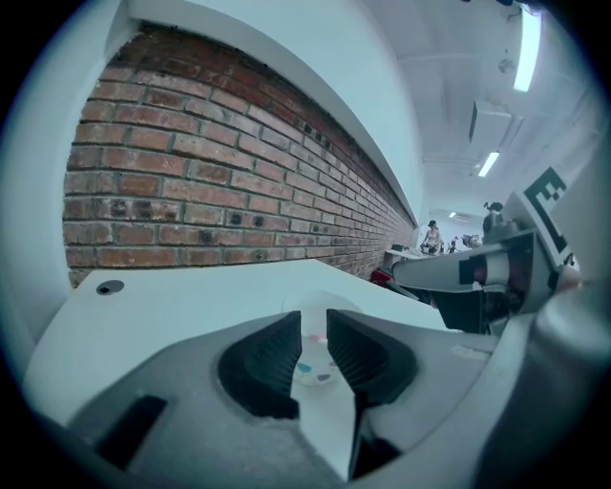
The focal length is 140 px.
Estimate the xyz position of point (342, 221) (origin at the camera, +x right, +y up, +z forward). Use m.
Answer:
(0.200, 0.135, 0.823)

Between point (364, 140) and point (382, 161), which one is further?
point (382, 161)

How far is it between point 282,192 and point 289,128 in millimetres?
249

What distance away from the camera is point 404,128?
1.055m

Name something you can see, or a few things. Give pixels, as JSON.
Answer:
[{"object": "cup", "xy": [313, 346]}]

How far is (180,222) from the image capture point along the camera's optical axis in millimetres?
302

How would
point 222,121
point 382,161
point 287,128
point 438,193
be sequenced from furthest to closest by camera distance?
1. point 438,193
2. point 382,161
3. point 287,128
4. point 222,121

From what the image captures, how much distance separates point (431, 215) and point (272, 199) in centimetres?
490.7

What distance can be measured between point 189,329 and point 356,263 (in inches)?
43.23

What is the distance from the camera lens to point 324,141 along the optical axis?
58.3 centimetres

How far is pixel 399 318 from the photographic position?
0.293m

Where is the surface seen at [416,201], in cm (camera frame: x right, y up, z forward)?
(200.8, 79.7, 223.8)

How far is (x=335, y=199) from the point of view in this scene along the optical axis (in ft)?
2.403

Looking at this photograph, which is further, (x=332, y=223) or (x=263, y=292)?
(x=332, y=223)

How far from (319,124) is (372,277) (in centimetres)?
144.4

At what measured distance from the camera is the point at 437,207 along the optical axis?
10.659 ft

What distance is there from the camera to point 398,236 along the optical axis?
214.6 centimetres

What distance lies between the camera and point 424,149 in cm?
236.9
